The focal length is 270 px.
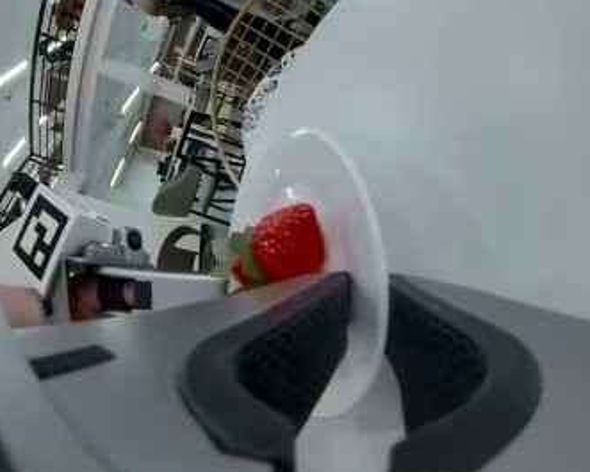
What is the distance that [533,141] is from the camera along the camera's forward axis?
2.76 inches

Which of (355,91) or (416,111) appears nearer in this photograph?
(416,111)

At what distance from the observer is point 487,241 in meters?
0.089

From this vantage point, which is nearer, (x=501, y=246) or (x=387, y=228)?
(x=501, y=246)

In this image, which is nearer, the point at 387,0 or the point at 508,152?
the point at 508,152

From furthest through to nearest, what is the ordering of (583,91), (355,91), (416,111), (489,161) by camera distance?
(355,91)
(416,111)
(489,161)
(583,91)

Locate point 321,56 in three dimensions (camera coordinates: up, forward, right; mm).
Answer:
(184, 238, 20)

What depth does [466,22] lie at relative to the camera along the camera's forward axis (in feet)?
0.302

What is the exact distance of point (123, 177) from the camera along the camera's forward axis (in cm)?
534.7

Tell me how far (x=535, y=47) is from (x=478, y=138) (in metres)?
0.049

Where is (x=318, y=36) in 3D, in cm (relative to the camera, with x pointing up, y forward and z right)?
(22.7, 25.6, 1.6)

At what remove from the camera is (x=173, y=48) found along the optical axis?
3.625 meters

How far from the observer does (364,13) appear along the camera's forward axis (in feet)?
0.590

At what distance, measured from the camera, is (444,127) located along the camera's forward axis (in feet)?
0.353

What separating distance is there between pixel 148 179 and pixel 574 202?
613.6cm

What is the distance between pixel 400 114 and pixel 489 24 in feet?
0.234

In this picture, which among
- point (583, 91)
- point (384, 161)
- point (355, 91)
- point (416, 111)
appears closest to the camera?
point (583, 91)

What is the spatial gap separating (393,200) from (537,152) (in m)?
0.077

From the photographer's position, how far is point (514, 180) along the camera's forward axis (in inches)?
3.09

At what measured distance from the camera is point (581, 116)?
0.172 feet

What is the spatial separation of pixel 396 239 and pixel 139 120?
233.37 inches

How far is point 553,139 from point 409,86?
9.1 cm

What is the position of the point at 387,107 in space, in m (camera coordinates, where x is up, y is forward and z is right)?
(0.077, 0.145, 0.055)
